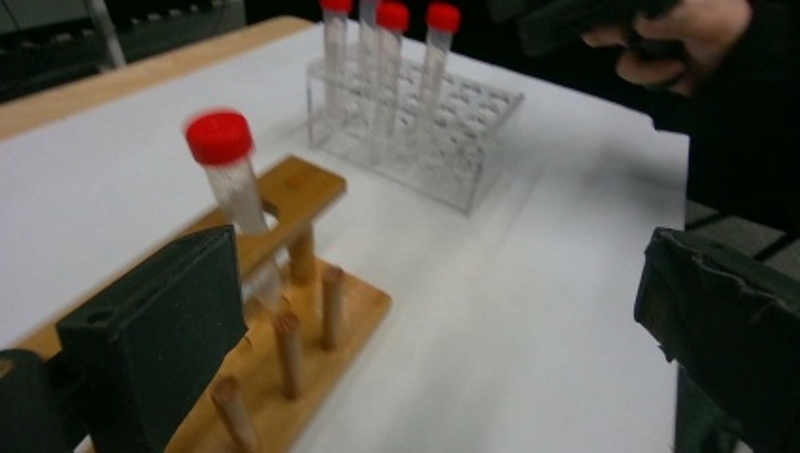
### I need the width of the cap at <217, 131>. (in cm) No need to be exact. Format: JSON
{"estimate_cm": 2}

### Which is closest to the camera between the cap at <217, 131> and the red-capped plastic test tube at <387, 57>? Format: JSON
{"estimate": "cap"}

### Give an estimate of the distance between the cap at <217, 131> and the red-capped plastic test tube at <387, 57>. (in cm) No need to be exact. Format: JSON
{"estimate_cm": 18}

